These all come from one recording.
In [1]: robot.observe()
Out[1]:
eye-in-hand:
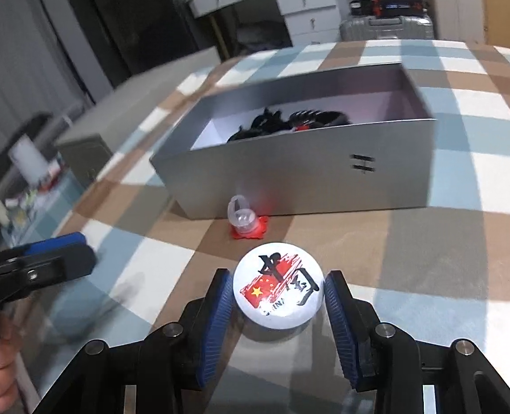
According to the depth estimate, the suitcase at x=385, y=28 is 96.6 centimeters from the camera.
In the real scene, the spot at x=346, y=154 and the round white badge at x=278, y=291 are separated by 7.8 centimeters, point to point.
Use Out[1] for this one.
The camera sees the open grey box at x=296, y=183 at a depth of 16.2 centimeters.
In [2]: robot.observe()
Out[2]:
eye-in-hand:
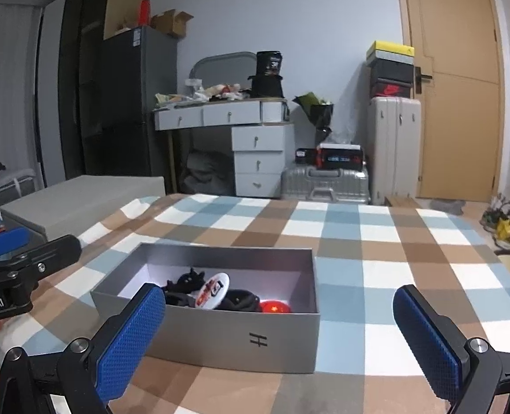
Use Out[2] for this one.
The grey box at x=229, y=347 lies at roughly 17.8 centimeters from the camera.
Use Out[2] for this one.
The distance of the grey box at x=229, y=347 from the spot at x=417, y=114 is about 157.1 centimeters.
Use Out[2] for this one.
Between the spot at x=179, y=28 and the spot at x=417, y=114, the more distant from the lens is the spot at x=179, y=28.
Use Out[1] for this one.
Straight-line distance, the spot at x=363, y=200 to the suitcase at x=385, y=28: 127.3 centimeters.
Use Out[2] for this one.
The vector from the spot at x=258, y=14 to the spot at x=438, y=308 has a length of 226.5 centimeters.
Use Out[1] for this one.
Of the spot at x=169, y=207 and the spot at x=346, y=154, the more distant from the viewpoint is the spot at x=169, y=207.
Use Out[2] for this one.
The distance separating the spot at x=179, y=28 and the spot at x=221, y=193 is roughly 148.8 centimeters.
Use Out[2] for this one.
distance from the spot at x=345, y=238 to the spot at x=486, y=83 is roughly 217.1 centimeters
